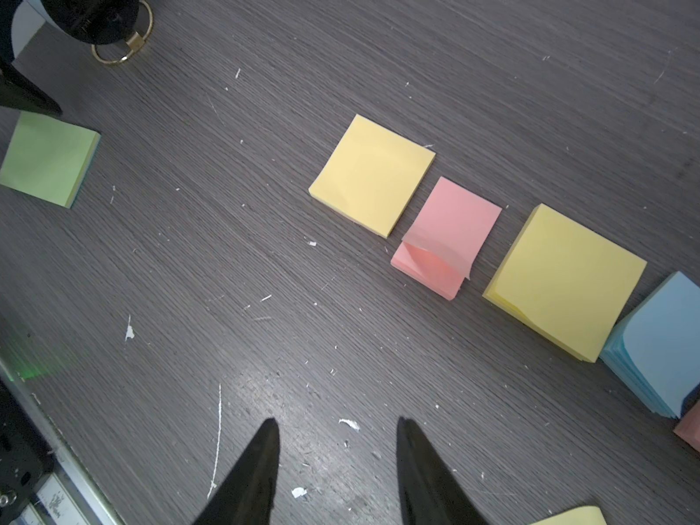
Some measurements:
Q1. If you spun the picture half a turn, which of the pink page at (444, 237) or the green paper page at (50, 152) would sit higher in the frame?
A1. The pink page

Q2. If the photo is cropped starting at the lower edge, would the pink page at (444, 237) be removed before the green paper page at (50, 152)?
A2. Yes

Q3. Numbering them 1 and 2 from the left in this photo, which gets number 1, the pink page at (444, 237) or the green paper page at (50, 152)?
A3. The green paper page

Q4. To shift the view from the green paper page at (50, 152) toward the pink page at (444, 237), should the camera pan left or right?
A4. Right

